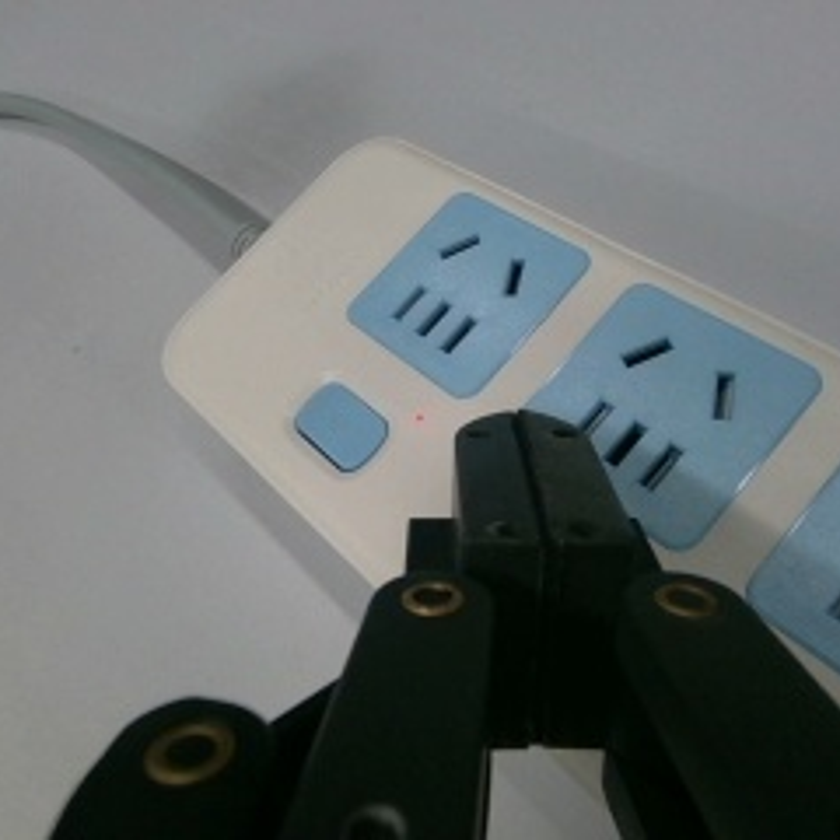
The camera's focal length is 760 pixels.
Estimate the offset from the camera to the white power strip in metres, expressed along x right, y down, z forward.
-0.032, -0.024, 0.150
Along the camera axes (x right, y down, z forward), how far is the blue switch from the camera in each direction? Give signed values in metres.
-0.016, 0.000, 0.131
